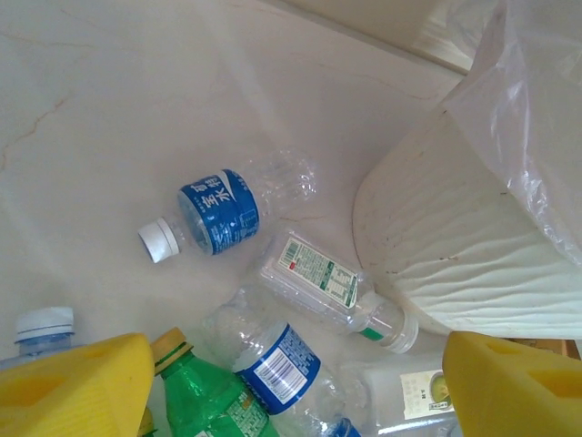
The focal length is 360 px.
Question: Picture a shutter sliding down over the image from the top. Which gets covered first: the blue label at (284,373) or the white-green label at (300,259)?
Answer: the white-green label

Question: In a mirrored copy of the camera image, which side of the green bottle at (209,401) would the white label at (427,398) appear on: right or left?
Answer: left

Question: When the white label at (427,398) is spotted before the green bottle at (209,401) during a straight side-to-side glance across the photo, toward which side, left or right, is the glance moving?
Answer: left

